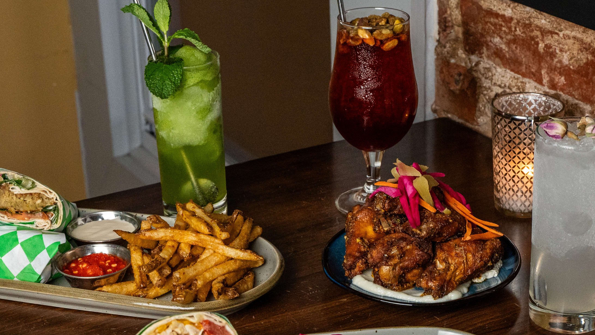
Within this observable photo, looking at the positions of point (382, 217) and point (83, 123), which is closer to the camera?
point (382, 217)

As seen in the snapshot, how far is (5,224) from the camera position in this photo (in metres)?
1.15

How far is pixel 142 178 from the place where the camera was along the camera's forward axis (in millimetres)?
2606

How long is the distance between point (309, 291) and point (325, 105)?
3.48ft

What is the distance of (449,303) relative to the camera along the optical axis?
1.01m

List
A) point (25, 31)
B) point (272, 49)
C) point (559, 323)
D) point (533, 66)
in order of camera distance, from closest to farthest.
point (559, 323) → point (533, 66) → point (272, 49) → point (25, 31)

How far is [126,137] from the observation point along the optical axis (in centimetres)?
271

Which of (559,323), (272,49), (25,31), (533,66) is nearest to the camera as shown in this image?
(559,323)

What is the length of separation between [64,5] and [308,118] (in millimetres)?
972

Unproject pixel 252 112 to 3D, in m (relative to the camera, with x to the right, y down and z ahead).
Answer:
(-0.12, -0.15, 2.38)

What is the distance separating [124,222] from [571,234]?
60 centimetres

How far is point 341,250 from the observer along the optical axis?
3.72ft

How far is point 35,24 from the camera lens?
2.70 metres

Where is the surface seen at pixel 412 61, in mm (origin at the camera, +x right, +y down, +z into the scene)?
(195, -180, 1504)

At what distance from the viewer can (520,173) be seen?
1217 mm

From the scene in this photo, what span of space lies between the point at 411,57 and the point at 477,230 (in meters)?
0.33

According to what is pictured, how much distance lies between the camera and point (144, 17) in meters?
1.21

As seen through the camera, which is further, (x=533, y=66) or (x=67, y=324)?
(x=533, y=66)

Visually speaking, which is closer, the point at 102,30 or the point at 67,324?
the point at 67,324

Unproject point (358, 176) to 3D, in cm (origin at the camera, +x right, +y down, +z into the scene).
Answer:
(10, 1, 141)

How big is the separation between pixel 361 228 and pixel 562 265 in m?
0.25

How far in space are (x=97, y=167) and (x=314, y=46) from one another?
1043 millimetres

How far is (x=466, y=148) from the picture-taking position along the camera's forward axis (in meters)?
1.51
